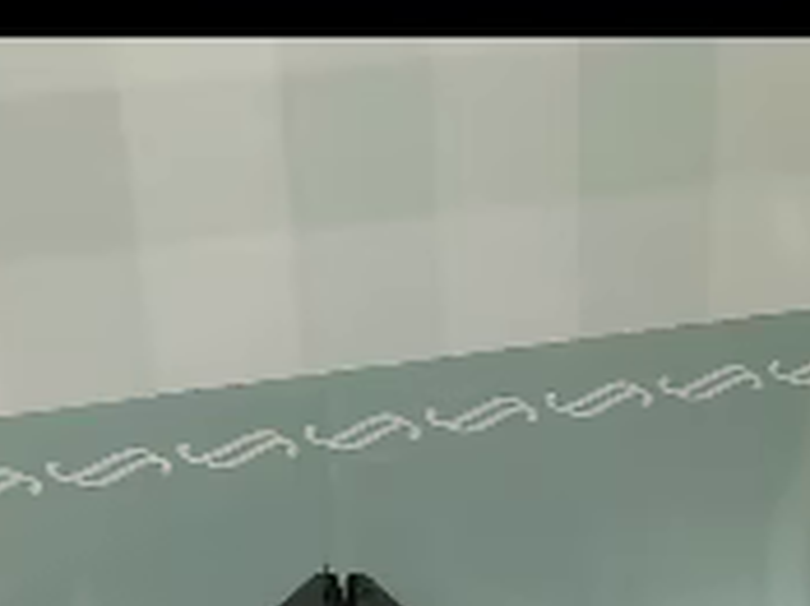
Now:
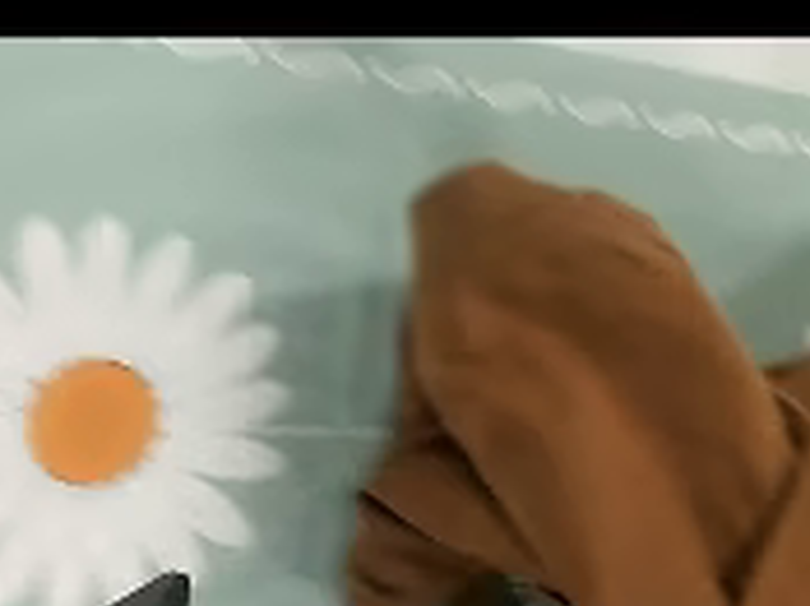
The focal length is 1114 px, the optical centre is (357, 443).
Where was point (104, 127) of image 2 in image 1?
[52, 575]
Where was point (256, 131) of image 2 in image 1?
[212, 537]
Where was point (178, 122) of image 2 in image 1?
[127, 550]
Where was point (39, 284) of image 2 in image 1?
out of view
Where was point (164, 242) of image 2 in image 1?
out of view
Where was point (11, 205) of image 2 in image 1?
out of view
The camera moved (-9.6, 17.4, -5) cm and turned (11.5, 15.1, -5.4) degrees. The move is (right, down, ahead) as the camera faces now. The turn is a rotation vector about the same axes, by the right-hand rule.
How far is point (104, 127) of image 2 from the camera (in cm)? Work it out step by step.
In image 1: (52, 575)
Lens distortion: small
With the camera's turn undone = (52, 575) rotated by (-11.5, -15.1, 5.4) degrees = (-347, 793)
Shift in y = 793 − 127 = 666 px
Pixels from centre = 793 − 443 = 350 px
Depth = (focal length × move down − pixels from centre × move ahead) / shift = (1114 × 17.4 − 350 × (-5)) / 666 = (19383.6 − (-1750)) / 666 = 21133.6 / 666 = 31.7 cm
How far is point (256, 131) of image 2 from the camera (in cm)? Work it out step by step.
In image 1: (212, 537)
Lens distortion: small
With the camera's turn undone = (212, 537) rotated by (-11.5, -15.1, 5.4) degrees = (-139, 756)
Shift in y = 756 − 131 = 625 px
Pixels from centre = 756 − 443 = 313 px
Depth = (focal length × move down − pixels from centre × move ahead) / shift = (1114 × 17.4 − 313 × (-5)) / 625 = (19383.6 − (-1565)) / 625 = 20948.6 / 625 = 33.5 cm
